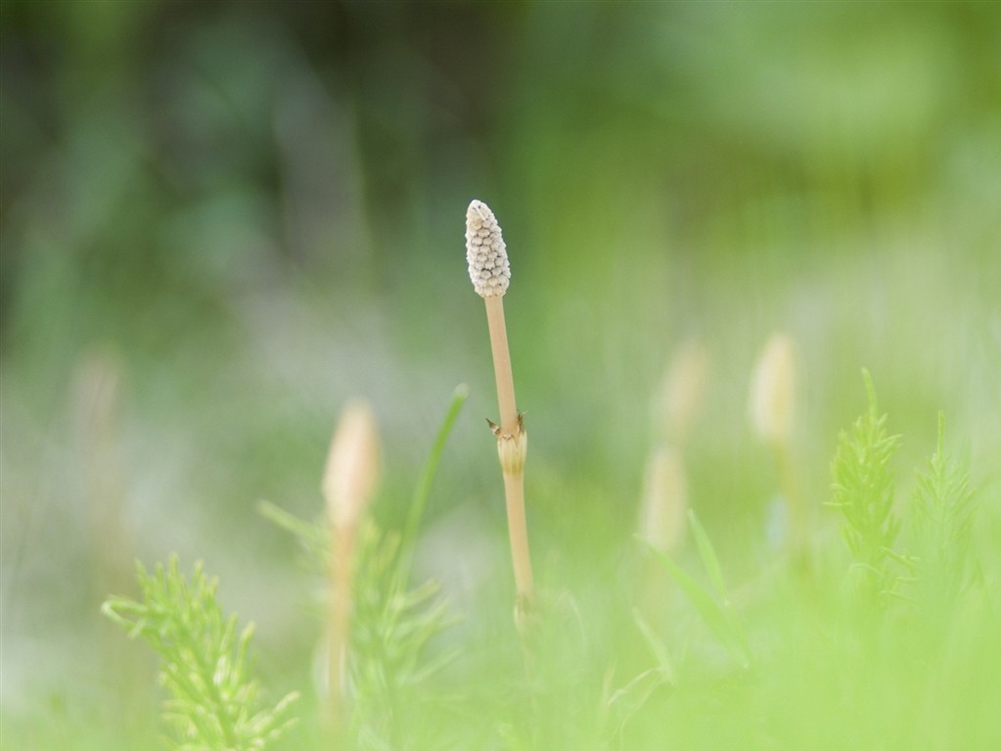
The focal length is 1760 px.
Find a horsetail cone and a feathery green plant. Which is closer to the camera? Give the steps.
Horsetail cone: at (486, 252), depth ≈ 45.5 cm
Feathery green plant: at (391, 657), depth ≈ 50.6 cm
Comparison: 45.5 < 50.6
Closer to the camera: horsetail cone
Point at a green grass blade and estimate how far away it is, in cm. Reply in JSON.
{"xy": [432, 465], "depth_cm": 51.4}
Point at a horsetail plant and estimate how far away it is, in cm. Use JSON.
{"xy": [511, 417], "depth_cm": 46.6}
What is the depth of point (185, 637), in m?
0.47
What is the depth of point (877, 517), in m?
0.47
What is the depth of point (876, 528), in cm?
47.4
